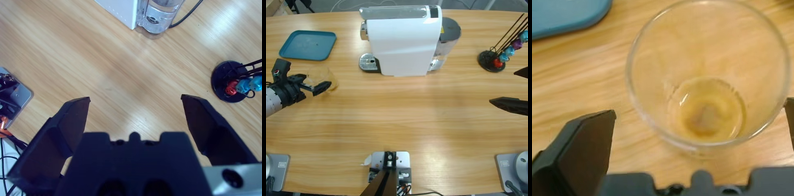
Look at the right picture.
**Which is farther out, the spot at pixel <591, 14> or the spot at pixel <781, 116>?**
the spot at pixel <591, 14>

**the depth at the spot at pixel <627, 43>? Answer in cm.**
21 centimeters

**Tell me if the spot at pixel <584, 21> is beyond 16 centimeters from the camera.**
yes

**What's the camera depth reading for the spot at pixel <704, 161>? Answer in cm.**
16 centimeters

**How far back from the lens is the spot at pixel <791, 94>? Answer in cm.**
17 centimeters

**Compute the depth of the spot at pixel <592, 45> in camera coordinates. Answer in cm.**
21 centimeters

